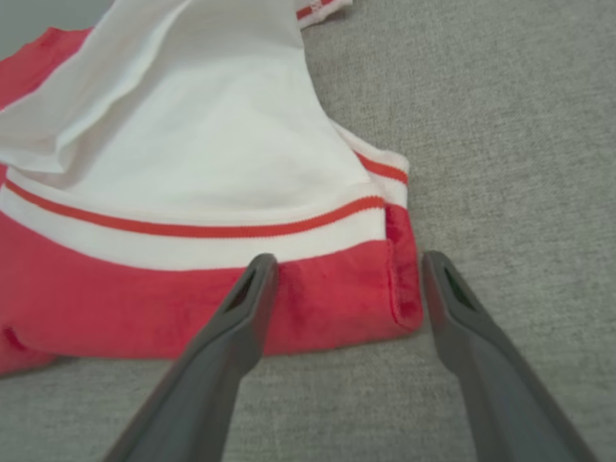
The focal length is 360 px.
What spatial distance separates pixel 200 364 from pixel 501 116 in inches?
4.55

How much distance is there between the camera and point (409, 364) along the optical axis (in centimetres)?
9.2

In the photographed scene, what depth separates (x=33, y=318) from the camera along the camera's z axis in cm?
13.0

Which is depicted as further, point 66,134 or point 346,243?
point 66,134

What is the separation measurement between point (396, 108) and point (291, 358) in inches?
3.71

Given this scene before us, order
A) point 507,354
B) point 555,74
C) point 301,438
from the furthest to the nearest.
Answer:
point 555,74 > point 301,438 > point 507,354

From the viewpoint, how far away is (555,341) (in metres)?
0.083

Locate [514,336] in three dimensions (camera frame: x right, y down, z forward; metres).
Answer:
(0.052, 0.026, 0.087)

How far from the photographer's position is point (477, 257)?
98 millimetres

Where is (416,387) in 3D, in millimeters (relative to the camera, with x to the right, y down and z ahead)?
(27, 40, 89)

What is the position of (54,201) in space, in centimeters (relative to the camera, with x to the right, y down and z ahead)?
(-9.8, -1.2, 14.6)

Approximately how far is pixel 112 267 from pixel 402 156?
107 millimetres

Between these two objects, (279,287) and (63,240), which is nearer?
(279,287)

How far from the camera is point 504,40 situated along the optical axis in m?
0.133

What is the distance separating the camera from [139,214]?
5.25 inches

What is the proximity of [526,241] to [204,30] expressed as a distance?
0.124 m

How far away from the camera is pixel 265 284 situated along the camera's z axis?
95mm

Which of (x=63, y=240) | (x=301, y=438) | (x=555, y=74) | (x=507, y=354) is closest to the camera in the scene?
(x=507, y=354)

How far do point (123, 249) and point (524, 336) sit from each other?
0.129 metres

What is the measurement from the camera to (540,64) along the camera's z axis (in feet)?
0.399

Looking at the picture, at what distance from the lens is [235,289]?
9.3cm

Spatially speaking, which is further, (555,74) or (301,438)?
(555,74)

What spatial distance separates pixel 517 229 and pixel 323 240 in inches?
2.17
